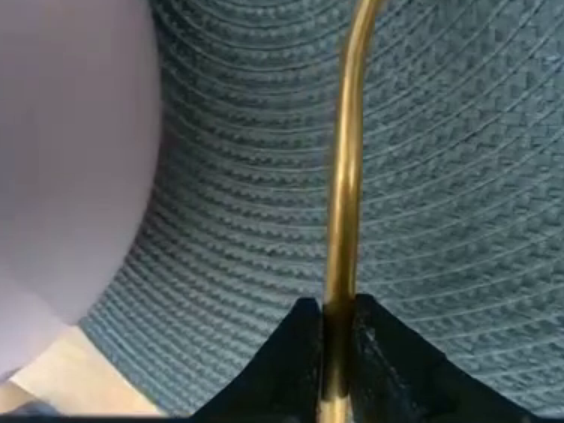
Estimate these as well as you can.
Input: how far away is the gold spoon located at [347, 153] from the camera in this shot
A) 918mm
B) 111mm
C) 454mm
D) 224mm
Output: B
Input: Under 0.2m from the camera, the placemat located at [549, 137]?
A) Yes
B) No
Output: A
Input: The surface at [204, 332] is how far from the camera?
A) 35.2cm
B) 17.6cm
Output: B
